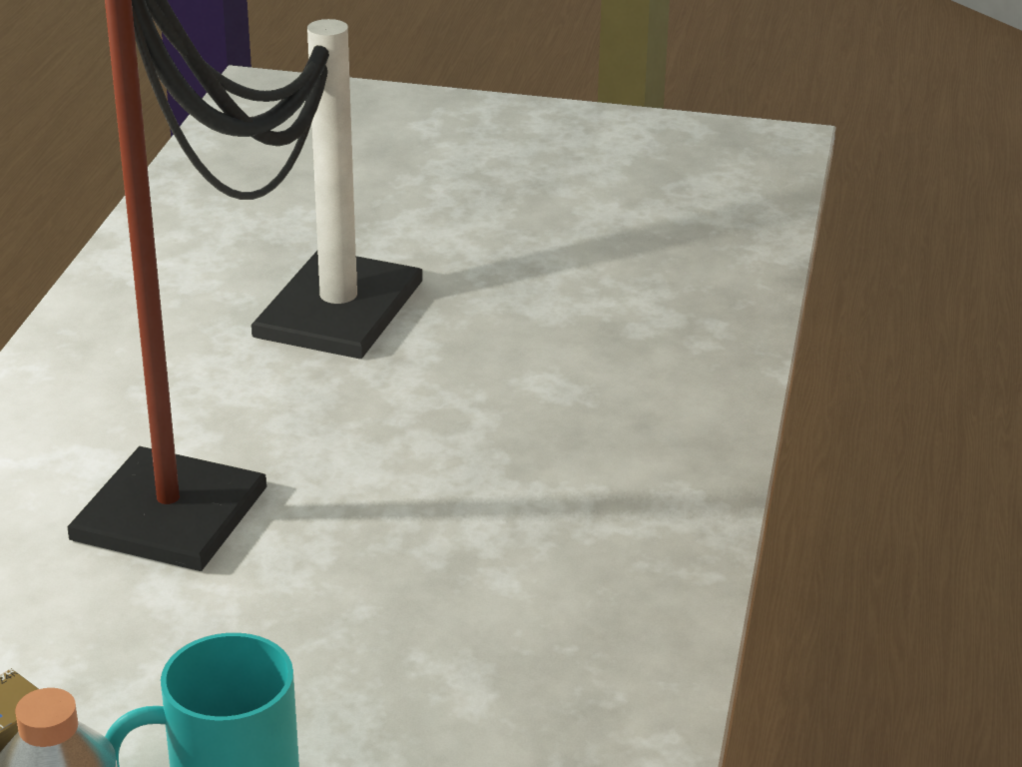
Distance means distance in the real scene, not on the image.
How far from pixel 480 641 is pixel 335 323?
377 mm

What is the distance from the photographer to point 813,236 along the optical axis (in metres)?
1.729

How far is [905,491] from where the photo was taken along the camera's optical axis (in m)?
2.873

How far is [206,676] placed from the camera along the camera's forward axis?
44.67 inches

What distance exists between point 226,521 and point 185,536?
31 mm

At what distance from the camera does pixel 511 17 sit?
14.040 ft

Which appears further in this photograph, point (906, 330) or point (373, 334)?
point (906, 330)

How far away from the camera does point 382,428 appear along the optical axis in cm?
148.0

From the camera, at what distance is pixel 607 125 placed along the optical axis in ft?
6.250

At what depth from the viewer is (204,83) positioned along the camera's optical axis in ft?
4.301

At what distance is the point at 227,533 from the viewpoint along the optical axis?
136.3cm

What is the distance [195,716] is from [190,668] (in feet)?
0.190

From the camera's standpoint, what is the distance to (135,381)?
1530mm

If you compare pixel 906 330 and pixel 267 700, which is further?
pixel 906 330

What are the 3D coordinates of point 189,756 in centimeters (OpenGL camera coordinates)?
(-17.2, -19.9, -108.9)

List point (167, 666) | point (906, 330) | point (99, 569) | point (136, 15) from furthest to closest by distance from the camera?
point (906, 330) > point (99, 569) > point (136, 15) > point (167, 666)

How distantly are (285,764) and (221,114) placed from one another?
0.450 m

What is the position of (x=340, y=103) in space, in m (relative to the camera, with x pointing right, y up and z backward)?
(-0.126, 0.207, -1.508)

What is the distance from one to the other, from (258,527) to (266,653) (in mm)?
262

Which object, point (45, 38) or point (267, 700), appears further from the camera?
point (45, 38)

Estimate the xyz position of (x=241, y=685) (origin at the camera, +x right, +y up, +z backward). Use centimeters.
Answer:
(-15.2, -17.0, -114.4)

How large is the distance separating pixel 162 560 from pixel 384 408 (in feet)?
0.760

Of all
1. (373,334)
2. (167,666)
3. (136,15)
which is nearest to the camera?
(167,666)
